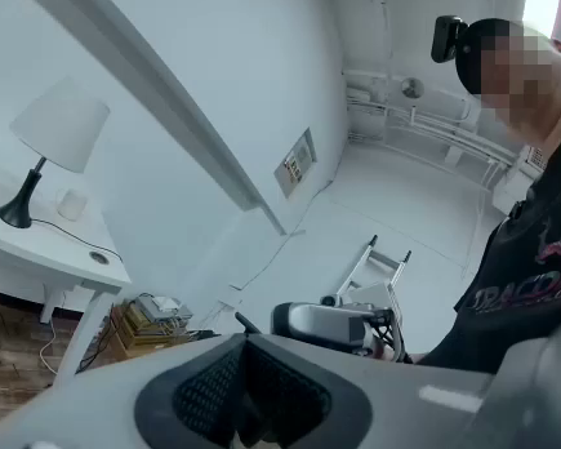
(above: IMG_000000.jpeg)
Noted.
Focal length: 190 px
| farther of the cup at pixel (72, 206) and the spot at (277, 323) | cup at pixel (72, 206) |
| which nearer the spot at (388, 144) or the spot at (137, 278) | spot at (137, 278) |
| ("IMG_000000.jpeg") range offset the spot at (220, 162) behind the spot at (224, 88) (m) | 0.370 |
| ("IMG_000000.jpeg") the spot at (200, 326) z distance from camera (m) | 1.726 |
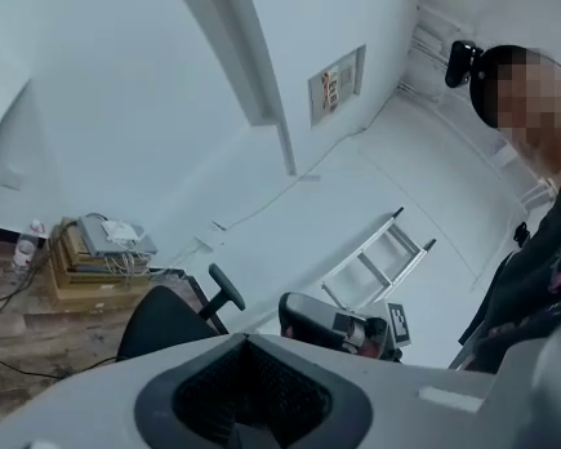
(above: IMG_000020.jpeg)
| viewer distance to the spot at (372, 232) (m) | 1.632 |
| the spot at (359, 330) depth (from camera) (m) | 0.209 |
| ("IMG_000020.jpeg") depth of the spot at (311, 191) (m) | 1.760 |
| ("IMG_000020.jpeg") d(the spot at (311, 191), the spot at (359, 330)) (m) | 1.615 |
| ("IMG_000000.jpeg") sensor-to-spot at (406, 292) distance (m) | 1.693 |
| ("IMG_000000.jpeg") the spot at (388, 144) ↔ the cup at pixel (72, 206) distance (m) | 2.903 |
